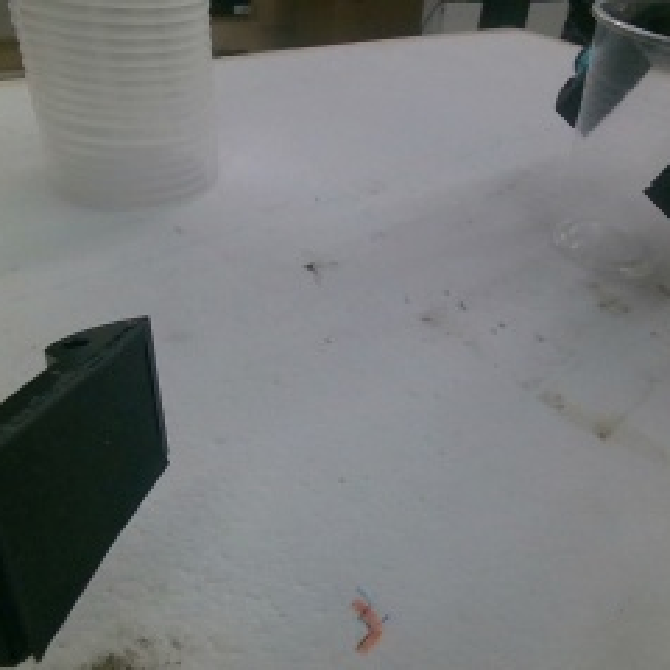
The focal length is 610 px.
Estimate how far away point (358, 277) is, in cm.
23.1
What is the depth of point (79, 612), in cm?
12.3
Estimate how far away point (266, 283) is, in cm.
22.2
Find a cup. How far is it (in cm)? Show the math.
Pixel: (115, 54)
Endpoints: (33, 106), (212, 97)
Span in pixels = sqrt((212 - 33)^2 + (106 - 97)^2) = 179 px
Real span ≈ 6.7 cm
Depth = focal length * real span / span in pixels = 610 * 6.7 / 179 = 22.8 cm
